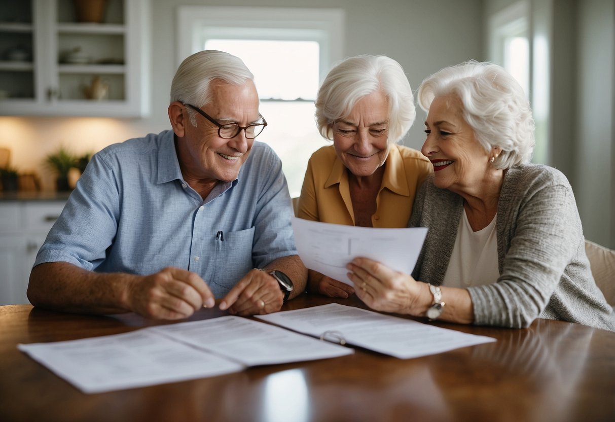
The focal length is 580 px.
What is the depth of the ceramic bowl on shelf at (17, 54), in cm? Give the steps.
Opposite edges: (5, 54), (30, 54)
True size ≈ 18.8 cm
Size in pixels = 30 − 5 = 25 px
Distance = focal length × true size / size in pixels = 580 × 18.8 / 25 = 436.2 cm
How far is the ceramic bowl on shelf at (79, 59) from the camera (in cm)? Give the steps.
Opposite edges: (64, 59), (91, 60)
True size ≈ 20.1 cm
Size in pixels = √((91 − 64)² + (60 − 59)²) = 27 px
Distance = focal length × true size / size in pixels = 580 × 20.1 / 27 = 431.8 cm
